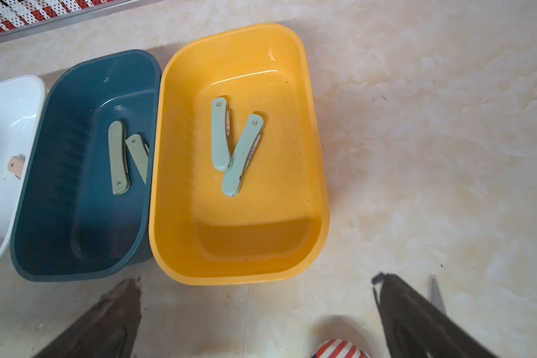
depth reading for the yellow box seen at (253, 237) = 27.2cm
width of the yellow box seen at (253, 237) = 16.6cm
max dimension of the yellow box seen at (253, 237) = 24.6cm
